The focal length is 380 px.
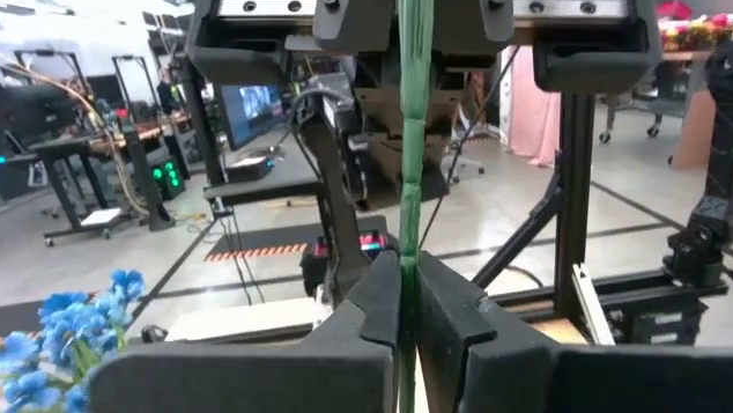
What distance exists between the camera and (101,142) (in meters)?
3.684

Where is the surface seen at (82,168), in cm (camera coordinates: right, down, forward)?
(-294.5, -39.4, 388.2)

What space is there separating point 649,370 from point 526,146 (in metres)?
4.589

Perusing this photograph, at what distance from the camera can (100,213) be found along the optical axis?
3937 mm

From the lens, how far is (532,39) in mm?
161

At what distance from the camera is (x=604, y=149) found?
414.8 cm

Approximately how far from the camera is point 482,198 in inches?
135.50

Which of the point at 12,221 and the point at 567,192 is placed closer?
the point at 567,192

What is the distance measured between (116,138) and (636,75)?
4.556 meters

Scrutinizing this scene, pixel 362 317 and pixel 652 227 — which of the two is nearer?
pixel 362 317

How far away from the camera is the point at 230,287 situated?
253.9cm

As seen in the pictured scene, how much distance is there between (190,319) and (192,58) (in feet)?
2.433

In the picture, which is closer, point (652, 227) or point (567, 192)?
point (567, 192)

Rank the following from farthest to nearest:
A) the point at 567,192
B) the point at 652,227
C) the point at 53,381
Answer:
1. the point at 652,227
2. the point at 567,192
3. the point at 53,381

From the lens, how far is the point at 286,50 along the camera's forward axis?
165 mm

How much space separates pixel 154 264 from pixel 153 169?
1.680 m

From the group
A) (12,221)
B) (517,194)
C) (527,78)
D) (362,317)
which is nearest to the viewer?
(362,317)

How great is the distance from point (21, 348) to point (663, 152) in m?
4.903

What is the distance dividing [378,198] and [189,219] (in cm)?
402.0

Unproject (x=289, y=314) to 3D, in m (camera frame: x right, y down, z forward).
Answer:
(-0.152, 0.213, 0.741)

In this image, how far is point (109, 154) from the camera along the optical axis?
148.68 inches

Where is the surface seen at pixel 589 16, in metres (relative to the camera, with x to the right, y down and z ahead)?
(0.091, -0.077, 0.151)

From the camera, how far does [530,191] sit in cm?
343.4
